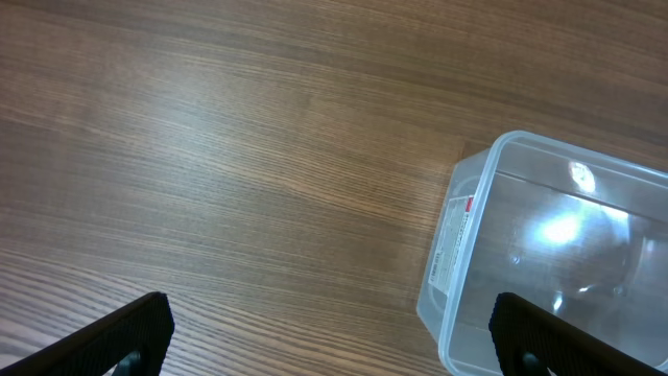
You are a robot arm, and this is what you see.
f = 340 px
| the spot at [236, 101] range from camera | 0.337m |
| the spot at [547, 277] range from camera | 0.345m |
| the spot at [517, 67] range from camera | 0.354m |
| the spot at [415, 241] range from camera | 0.340m |
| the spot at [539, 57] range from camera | 0.356m |
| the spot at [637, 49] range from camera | 0.362m |
